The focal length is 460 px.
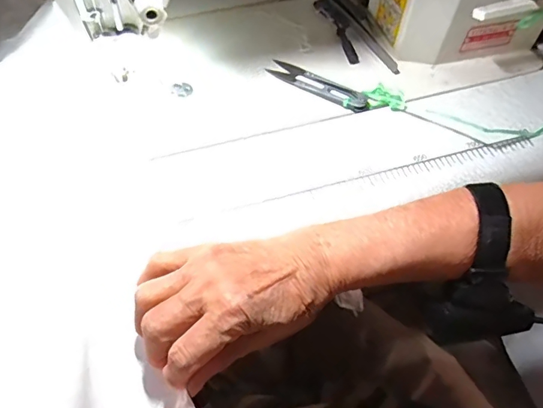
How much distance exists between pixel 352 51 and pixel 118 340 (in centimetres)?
32.5

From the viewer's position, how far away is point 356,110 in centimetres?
40.8

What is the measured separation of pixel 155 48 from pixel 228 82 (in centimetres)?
7.6

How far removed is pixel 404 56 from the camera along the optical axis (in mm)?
444

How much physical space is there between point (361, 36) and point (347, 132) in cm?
11.5

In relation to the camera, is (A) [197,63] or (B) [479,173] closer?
(B) [479,173]

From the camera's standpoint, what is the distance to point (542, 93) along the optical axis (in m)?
0.411

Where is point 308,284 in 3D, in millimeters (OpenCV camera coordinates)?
(24, 53, 305)

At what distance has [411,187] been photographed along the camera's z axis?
373mm

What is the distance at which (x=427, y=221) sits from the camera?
318 mm

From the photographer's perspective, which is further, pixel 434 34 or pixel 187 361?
pixel 434 34

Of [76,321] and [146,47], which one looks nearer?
[76,321]

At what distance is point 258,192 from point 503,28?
0.880 ft

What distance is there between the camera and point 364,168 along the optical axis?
0.378 m

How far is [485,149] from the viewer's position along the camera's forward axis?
38.7 centimetres

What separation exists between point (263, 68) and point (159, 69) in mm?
96

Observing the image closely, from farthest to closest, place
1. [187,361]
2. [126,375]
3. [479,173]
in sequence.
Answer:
[479,173], [126,375], [187,361]

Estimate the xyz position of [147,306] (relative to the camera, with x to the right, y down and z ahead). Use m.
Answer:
(-0.077, 0.064, 0.289)

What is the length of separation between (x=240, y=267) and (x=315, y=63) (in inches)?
9.31

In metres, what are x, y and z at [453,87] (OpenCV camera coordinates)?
(0.165, -0.105, 0.422)

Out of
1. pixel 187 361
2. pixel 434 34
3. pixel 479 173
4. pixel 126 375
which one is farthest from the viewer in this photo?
pixel 434 34

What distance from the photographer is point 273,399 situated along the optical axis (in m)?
0.442

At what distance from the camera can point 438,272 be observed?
321 mm
